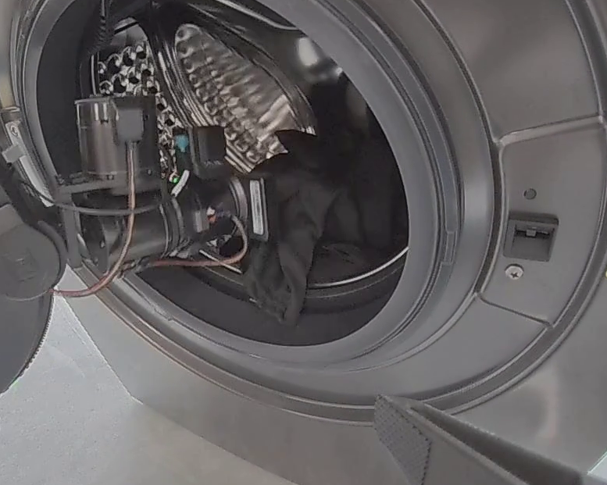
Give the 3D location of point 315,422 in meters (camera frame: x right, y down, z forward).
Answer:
(0.017, 0.166, 0.371)

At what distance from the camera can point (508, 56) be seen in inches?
5.36

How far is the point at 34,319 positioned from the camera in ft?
1.196

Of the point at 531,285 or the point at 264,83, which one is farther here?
the point at 264,83

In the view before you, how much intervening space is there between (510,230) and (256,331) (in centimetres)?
22.7

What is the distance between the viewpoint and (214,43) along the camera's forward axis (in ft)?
1.583

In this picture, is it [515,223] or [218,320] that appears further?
[218,320]

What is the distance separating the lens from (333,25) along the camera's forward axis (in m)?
0.148

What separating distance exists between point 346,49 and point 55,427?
76.1cm

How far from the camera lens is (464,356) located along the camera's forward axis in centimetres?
24.4

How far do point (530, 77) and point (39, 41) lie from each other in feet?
0.877

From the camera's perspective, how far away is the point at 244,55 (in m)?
0.474

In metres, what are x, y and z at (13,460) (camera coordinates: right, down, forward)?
(-0.475, 0.410, 0.552)

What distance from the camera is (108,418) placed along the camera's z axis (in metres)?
0.625

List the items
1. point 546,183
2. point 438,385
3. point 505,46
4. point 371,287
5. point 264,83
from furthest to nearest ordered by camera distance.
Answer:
point 264,83
point 371,287
point 438,385
point 546,183
point 505,46

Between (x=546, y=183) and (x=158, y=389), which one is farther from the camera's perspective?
(x=158, y=389)

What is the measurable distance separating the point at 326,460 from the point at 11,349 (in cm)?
36.2

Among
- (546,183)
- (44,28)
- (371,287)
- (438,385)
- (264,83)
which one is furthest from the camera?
(264,83)

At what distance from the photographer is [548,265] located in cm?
18.4

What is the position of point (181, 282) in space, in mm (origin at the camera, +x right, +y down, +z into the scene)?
(-115, 40, 382)

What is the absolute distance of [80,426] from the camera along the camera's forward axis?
24.03 inches

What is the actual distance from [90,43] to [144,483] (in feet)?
1.963

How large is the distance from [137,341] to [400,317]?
32.5 cm
